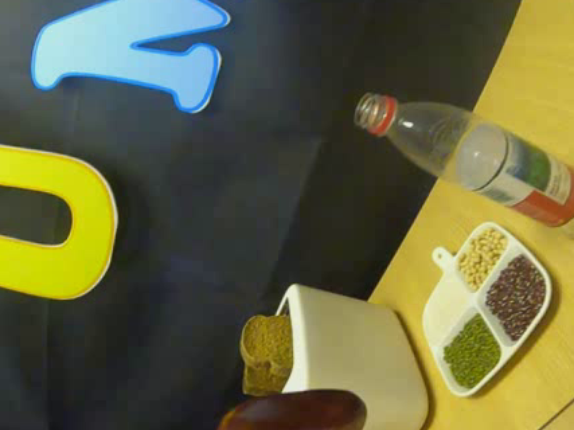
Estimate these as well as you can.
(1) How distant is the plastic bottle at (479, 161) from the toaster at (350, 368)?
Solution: Around 27.4 centimetres
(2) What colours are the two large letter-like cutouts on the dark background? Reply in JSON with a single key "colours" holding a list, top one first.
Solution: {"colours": ["blue", "yellow"]}
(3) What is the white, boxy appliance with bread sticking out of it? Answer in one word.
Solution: Toaster
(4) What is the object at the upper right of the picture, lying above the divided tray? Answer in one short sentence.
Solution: It is a clear plastic bottle with a red ring around its neck.
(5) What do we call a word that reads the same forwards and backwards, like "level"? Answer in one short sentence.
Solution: It is called a palindrome.
